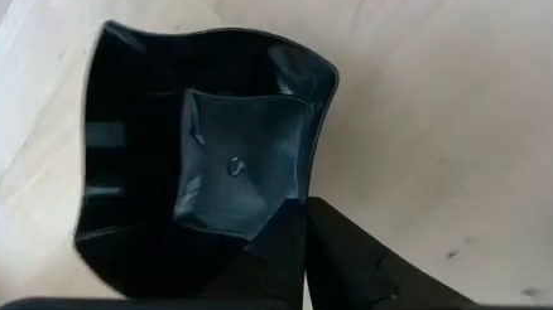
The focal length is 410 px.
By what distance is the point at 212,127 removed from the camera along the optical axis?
13.6 centimetres

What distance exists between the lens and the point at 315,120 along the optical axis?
5.00 inches

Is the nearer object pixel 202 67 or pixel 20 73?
pixel 202 67

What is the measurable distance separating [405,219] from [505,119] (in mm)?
42

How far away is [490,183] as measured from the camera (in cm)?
12.6

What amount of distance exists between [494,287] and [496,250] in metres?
0.012

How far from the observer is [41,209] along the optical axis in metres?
0.190

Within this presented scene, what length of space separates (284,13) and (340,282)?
0.097 m

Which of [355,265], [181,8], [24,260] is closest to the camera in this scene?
[355,265]

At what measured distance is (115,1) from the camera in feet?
0.513

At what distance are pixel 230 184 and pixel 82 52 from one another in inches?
3.50

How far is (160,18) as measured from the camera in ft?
0.495

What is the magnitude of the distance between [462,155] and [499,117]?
0.015 metres

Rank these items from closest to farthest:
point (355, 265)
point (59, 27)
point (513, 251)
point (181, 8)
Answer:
point (355, 265) → point (513, 251) → point (181, 8) → point (59, 27)

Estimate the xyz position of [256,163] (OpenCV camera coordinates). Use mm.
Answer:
(-7, 3, 135)

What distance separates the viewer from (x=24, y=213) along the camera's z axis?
194 mm

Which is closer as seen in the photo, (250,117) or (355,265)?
(355,265)

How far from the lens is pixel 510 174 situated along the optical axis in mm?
124

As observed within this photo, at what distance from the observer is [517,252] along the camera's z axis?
0.127 meters

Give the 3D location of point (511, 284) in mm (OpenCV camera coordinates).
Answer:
(71, 39, 129)

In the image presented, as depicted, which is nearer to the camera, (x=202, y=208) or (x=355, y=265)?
(x=355, y=265)

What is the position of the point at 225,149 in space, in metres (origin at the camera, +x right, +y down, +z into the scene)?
(-0.017, -0.002, 0.137)

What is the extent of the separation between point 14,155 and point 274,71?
14.4cm
